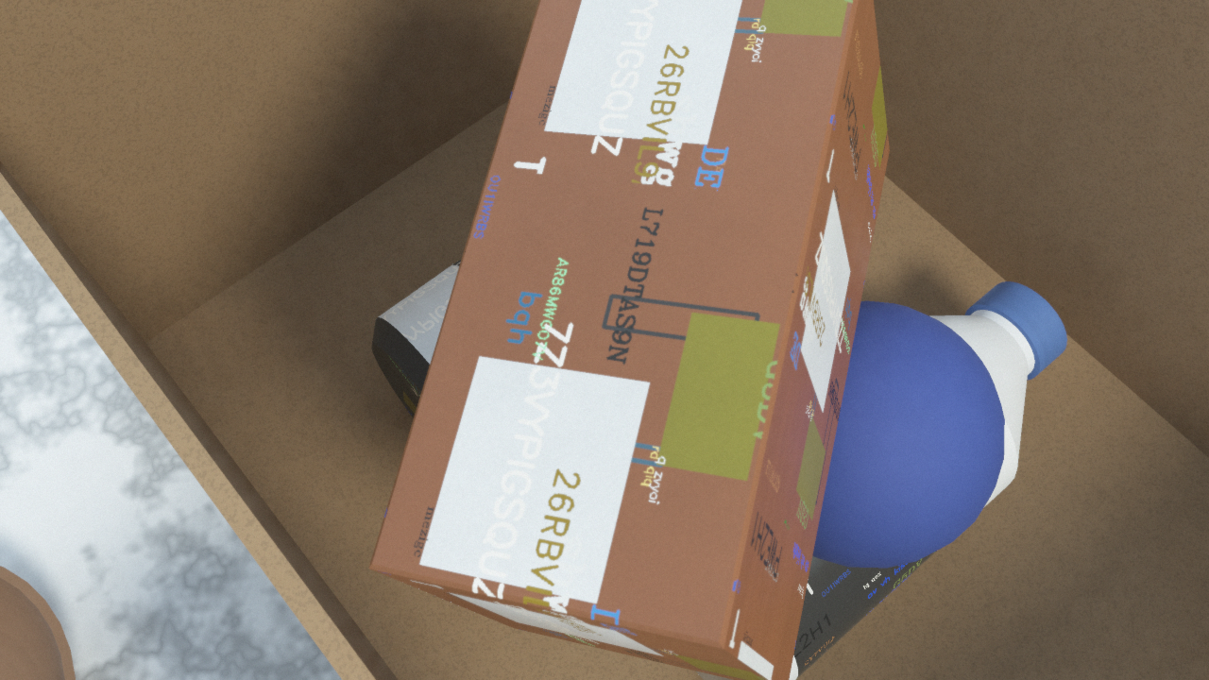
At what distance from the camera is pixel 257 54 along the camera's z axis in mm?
365

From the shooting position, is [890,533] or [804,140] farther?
[890,533]

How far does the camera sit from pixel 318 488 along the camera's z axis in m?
0.403

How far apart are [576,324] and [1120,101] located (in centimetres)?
20.7

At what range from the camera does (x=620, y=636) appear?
213mm

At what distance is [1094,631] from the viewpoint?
0.378m

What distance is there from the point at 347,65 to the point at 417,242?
75 millimetres

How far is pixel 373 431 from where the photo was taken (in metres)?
0.412

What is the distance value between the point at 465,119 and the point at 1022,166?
8.08 inches

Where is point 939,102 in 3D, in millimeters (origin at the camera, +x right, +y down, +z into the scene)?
(112, -80, 403)

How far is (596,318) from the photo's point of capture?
0.210 metres

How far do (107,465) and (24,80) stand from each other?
0.148 m

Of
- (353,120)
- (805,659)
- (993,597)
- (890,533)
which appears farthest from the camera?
(353,120)

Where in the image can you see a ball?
(909, 442)

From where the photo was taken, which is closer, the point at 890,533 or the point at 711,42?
the point at 711,42

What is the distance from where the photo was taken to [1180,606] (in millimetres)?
381

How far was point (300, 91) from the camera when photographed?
389mm

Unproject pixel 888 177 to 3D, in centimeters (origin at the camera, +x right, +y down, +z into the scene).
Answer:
(10.7, -6.2, 45.4)
